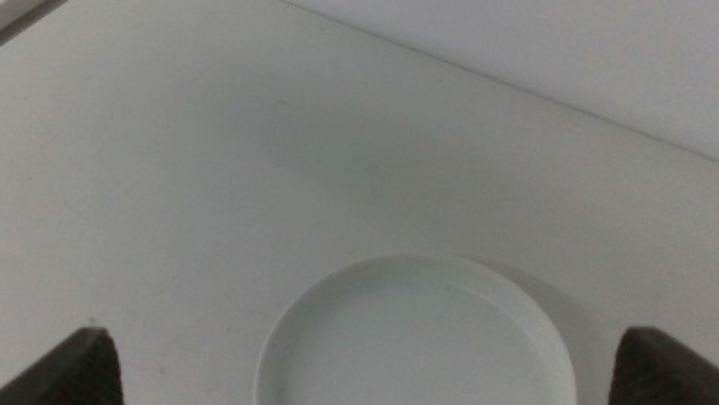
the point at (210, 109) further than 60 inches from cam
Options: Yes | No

No

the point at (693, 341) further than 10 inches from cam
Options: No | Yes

Yes

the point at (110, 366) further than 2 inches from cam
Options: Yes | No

Yes

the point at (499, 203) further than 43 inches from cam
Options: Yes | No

No

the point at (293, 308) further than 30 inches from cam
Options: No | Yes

No

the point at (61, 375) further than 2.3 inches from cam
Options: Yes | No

Yes

